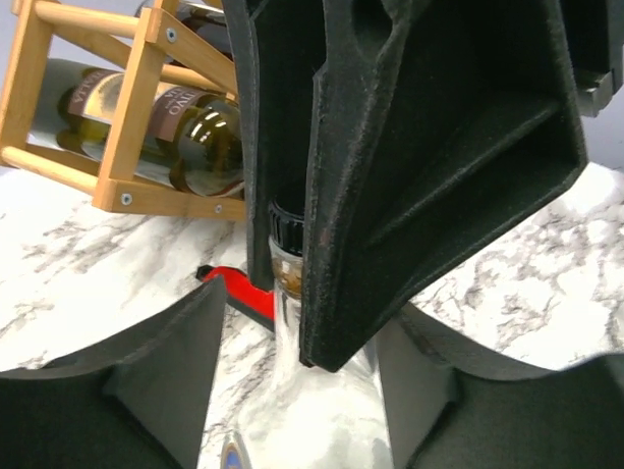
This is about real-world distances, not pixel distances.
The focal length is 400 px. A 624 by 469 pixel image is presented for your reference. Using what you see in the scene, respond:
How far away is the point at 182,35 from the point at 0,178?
1.430ft

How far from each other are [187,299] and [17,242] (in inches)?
17.27

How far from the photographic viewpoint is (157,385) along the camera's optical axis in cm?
7.8

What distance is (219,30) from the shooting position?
1.269ft

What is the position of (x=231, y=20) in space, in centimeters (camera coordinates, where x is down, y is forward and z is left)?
(-5.3, 9.9, 2.0)

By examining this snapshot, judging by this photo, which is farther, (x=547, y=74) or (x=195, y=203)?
(x=195, y=203)

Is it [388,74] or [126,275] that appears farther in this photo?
[126,275]

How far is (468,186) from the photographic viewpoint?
0.096 metres

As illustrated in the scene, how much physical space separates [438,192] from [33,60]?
1.042 ft

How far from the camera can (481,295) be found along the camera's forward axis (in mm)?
382

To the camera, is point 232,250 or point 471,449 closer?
point 471,449

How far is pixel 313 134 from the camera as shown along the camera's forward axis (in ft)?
0.257

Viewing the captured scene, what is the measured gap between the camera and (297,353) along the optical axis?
0.365 feet

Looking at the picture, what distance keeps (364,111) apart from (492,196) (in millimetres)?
49

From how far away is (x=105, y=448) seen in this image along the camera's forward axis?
6.2cm

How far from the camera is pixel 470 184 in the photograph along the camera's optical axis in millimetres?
96

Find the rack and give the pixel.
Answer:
(123, 121)

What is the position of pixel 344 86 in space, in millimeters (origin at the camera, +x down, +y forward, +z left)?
(-25, 67, -5)
